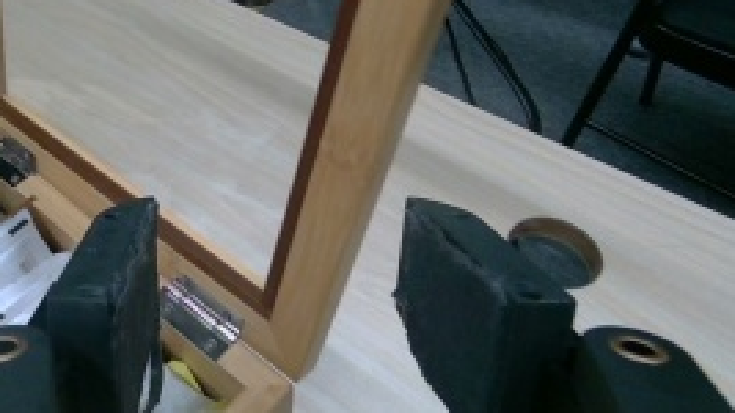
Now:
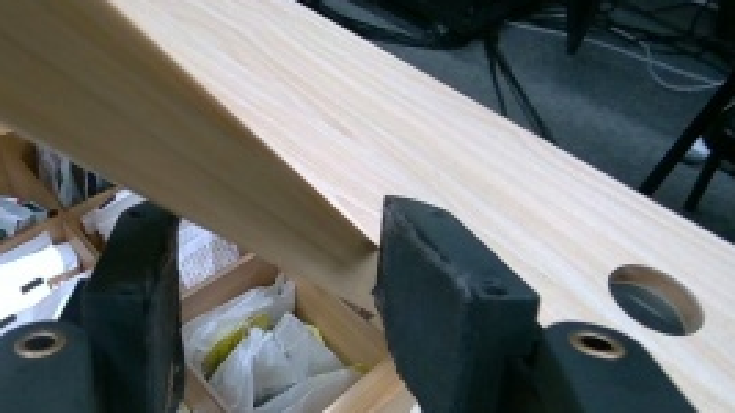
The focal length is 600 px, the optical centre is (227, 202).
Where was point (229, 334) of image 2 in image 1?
hidden
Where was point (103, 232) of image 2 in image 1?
out of view
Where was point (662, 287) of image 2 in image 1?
[565, 235]
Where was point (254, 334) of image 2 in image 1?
hidden
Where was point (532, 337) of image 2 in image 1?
on the gripper
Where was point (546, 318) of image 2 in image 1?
hidden
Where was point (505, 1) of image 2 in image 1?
out of view
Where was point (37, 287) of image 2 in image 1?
out of view
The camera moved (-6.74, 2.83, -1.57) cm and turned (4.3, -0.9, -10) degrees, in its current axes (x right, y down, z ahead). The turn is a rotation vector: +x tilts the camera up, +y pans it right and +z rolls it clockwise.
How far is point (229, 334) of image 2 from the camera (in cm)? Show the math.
Match in image 1: hidden, so can't triangulate
Depth ≈ 24.2 cm
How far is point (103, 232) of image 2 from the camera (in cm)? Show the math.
Match in image 1: out of view, so can't triangulate
Depth ≈ 27.7 cm
